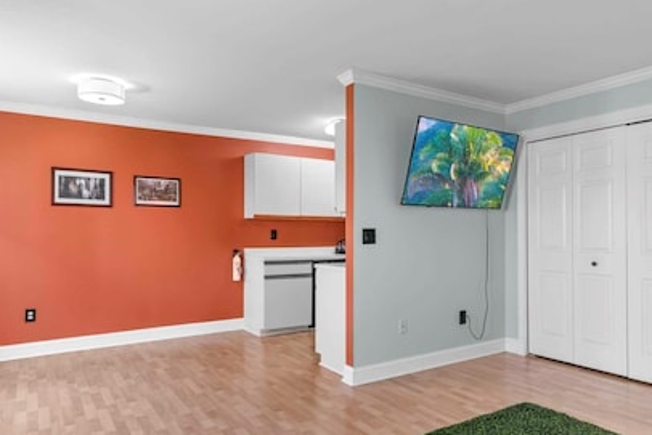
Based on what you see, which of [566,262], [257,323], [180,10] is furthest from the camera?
[257,323]

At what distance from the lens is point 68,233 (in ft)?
16.5

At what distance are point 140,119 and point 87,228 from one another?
4.28 feet

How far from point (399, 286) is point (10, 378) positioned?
334cm

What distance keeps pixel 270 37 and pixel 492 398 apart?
9.58 ft

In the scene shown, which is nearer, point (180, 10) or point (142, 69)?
point (180, 10)

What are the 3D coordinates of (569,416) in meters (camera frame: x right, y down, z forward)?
(1.57, 1.28, 2.93)

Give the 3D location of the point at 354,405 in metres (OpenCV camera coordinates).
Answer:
(0.20, 1.31, 3.27)

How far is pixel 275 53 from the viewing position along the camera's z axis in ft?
11.2

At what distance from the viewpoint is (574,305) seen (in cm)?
407

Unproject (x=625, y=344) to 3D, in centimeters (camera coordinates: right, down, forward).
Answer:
(243, 103, 365)

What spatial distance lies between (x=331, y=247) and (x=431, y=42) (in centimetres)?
400

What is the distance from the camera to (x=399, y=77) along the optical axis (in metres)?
3.91

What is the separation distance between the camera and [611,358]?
3.76m

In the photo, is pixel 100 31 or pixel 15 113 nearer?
pixel 100 31

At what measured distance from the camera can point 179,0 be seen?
2646 mm

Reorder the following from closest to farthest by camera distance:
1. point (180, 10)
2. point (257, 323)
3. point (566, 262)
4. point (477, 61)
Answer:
point (180, 10) < point (477, 61) < point (566, 262) < point (257, 323)

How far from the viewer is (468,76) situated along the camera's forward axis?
3822 mm

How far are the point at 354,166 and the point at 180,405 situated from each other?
2.16 meters

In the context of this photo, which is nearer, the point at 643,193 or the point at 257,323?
the point at 643,193

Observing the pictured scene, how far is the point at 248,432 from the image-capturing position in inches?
113

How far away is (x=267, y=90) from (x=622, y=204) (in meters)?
3.16

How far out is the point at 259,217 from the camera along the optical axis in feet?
19.7
